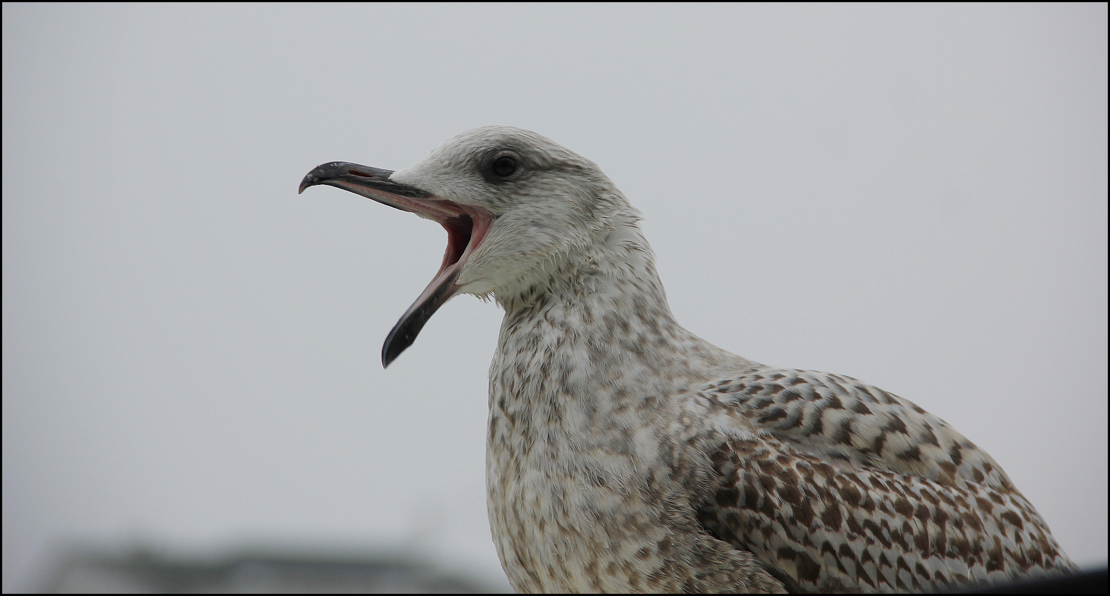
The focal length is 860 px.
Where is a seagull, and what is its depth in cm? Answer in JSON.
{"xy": [677, 410], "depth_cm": 32.4}
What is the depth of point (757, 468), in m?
0.309
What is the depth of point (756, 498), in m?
0.304
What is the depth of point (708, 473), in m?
0.307
